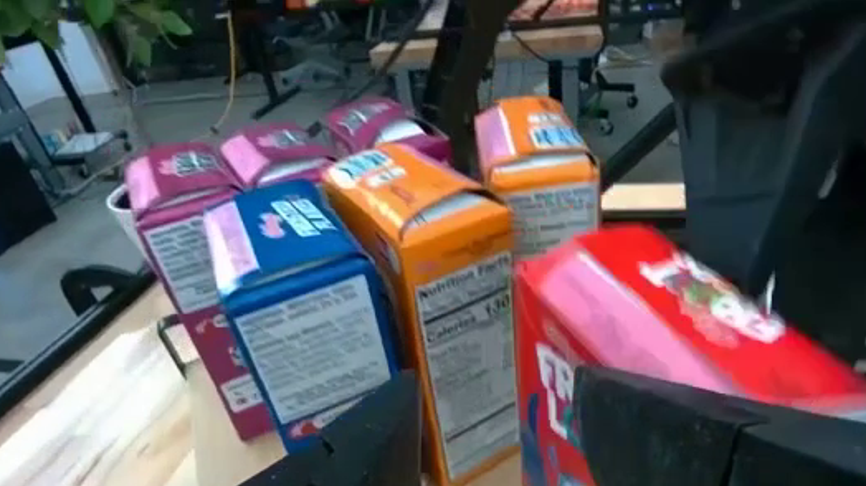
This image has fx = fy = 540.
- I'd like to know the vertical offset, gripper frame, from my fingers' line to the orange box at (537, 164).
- You need 36 mm up.
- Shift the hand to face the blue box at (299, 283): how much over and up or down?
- Approximately 51 mm left and 9 mm up.
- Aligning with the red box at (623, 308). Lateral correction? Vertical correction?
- Jog 27 mm right and 15 mm up.
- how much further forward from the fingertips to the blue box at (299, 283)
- About 45 mm along the axis.
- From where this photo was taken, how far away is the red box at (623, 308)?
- Roughly 112 mm.
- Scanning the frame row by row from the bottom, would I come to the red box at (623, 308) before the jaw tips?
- No.
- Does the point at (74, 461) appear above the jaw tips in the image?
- No.
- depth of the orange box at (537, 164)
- About 185 mm.
